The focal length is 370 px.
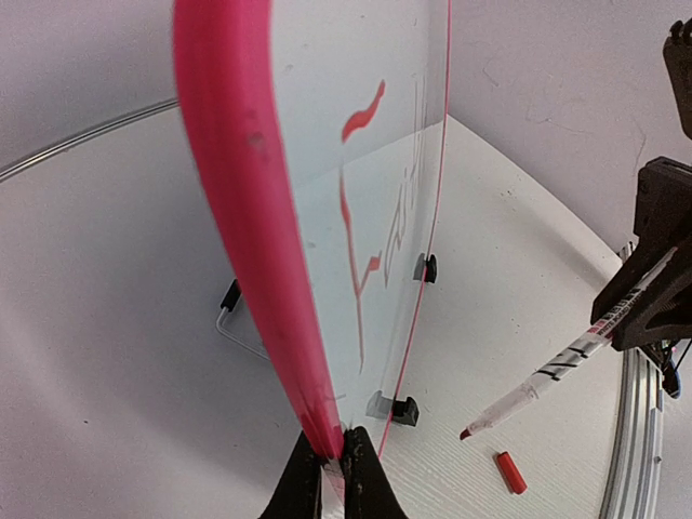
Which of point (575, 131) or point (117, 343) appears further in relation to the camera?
point (575, 131)

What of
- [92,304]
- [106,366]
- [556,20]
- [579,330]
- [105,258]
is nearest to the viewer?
[106,366]

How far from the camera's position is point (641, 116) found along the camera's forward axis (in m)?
0.477

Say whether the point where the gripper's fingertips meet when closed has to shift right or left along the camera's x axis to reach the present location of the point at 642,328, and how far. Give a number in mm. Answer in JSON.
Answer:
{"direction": "right", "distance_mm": 122}

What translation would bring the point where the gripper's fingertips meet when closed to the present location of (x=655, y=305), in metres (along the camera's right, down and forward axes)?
(0.124, -0.031, 0.011)

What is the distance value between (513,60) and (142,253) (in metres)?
0.695

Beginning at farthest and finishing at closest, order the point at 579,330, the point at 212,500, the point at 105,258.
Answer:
the point at 579,330 > the point at 105,258 > the point at 212,500

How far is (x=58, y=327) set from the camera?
0.744 feet

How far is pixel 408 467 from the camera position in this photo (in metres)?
0.250

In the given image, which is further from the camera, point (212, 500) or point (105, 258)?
point (105, 258)

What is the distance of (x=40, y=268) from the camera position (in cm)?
24.7

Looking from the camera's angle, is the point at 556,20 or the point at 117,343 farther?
the point at 556,20

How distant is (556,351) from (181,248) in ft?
1.393

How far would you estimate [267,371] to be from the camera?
268 millimetres

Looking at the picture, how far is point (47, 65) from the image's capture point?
278 mm

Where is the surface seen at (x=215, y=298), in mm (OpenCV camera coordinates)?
(-100, 38, 292)

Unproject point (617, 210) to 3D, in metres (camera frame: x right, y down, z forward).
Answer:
(0.564, -0.085, 0.587)

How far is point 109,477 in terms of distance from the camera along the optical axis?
180mm

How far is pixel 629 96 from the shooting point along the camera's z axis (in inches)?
18.81

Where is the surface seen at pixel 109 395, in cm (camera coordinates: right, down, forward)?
(-16.1, 10.1, 21.5)

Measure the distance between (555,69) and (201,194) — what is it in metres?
0.643

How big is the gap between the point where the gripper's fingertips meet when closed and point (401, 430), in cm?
20.4

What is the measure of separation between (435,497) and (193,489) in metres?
0.181

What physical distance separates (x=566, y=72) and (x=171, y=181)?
0.676 meters

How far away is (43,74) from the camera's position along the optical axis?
0.281 m

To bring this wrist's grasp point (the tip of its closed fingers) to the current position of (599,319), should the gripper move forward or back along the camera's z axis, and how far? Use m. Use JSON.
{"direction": "forward", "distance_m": 0.028}

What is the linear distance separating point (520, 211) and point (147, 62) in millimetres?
594
